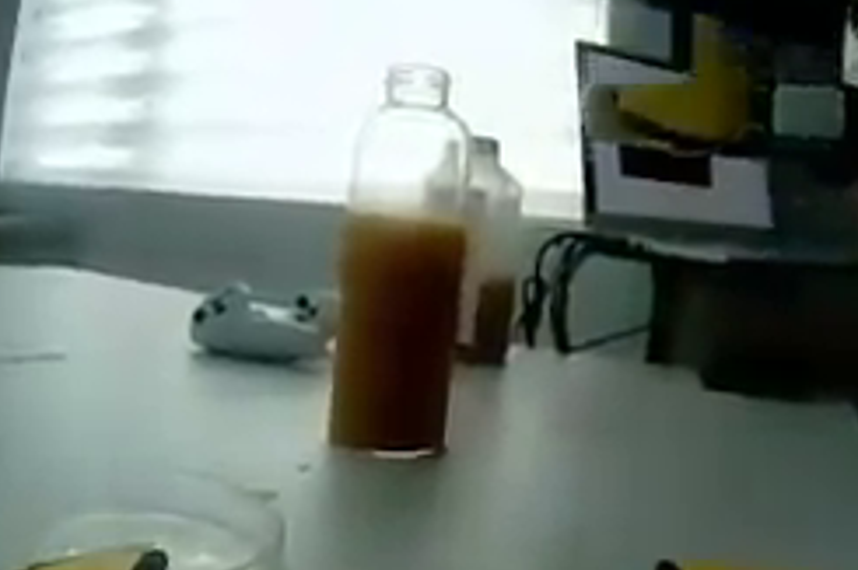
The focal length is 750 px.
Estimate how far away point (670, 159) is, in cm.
94.8
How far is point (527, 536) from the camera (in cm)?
30.2
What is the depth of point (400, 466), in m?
0.386
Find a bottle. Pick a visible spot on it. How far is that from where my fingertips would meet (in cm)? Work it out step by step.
Where the fingertips would meet: pixel (372, 540), depth ≈ 12.4 cm
Bottle: pixel (404, 243), depth ≈ 39.5 cm
Ahead = object depth − fingertip depth = 39.5 − 12.4 = 27.1 cm
Right of the fingertips ≈ 1.2 cm
Down from the fingertips ≈ -5.6 cm
Total distance = √(ahead² + right² + down²) = √(27.1² + 1.2² + (-5.6)²) = 27.7 cm
